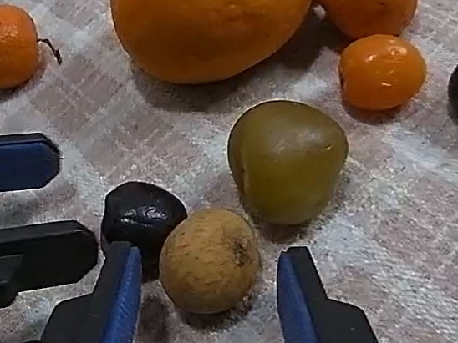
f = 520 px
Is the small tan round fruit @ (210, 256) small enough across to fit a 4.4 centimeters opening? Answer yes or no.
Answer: Yes.
